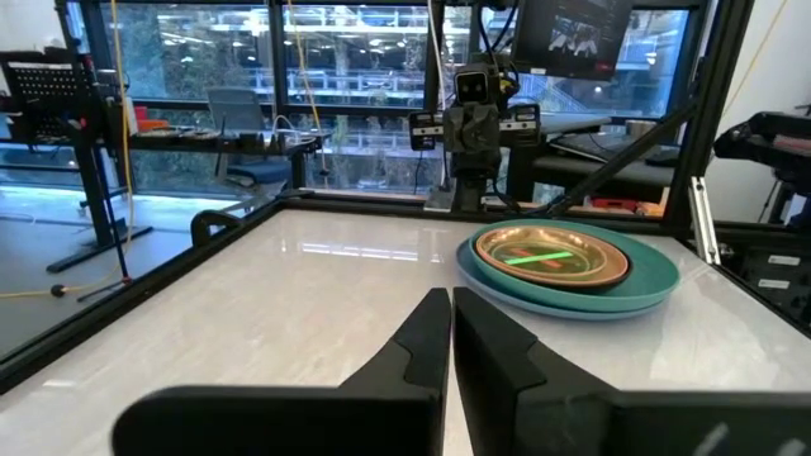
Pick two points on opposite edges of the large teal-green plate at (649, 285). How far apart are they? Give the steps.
Physical span ≈ 23.3 cm
Opposite edges: (470, 251), (678, 281)
Apparent span = sqrt((678 - 470)^2 + (281 - 251)^2) = 210 px
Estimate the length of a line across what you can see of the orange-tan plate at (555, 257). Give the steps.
Physical span ≈ 17.8 cm
Opposite edges: (477, 245), (627, 268)
Apparent span = sqrt((627 - 477)^2 + (268 - 245)^2) = 152 px
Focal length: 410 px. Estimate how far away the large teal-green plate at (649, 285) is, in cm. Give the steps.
Distance from the camera = focal length * physical span / apparent span = 410 * 23.3 / 210 = 45.5 cm
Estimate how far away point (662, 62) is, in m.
3.05
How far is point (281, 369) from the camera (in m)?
0.36
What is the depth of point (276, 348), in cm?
38.3
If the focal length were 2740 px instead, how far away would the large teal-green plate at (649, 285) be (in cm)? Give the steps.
Distance from the camera = focal length * physical span / apparent span = 2740 * 23.3 / 210 = 304.0 cm
